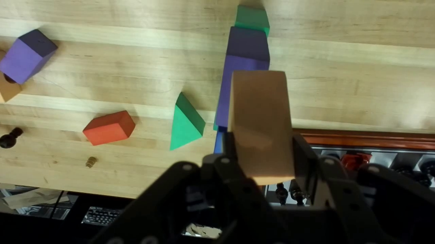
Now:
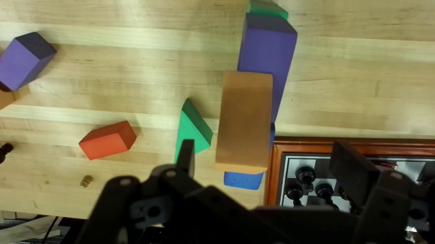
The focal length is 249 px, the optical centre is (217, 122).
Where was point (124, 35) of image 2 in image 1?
[120, 34]
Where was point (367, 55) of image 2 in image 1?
[348, 57]
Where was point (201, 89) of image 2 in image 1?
[194, 84]
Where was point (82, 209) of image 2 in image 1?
[88, 185]
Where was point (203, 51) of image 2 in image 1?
[194, 50]
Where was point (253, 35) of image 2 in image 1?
[231, 61]
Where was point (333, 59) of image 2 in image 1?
[317, 60]
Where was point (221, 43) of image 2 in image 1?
[212, 43]
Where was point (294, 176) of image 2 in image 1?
hidden
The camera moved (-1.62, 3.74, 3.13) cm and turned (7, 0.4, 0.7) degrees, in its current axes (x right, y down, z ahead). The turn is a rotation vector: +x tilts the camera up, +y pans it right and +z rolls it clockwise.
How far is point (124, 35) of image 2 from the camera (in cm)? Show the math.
Same point in image 1: (120, 34)
Lens distortion: small
Without the rotation = (120, 34) rotated by (-7, -0.4, -0.7) degrees = (120, 68)
Parallax in y = 68 − 35 = 33 px
Pixels from centre = 68 − 122 = -54 px
Depth = (focal length × move down − pixels from centre × move ahead) ÷ parallax = (249 × 3.74 − (-54) × 3.13) ÷ 33 = (931.26 − (-169.02)) ÷ 33 = 1100.28 ÷ 33 = 33.3 cm
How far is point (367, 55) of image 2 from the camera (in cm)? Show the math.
Same point in image 1: (348, 57)
Lens distortion: small
Without the rotation = (348, 57) rotated by (-7, -0.4, -0.7) degrees = (342, 87)
Parallax in y = 87 − 55 = 32 px
Pixels from centre = 87 − 122 = -35 px
Depth = (focal length × move down − pixels from centre × move ahead) ÷ parallax = (249 × 3.74 − (-35) × 3.13) ÷ 32 = (931.26 − (-109.55)) ÷ 32 = 1040.81 ÷ 32 = 32.5 cm
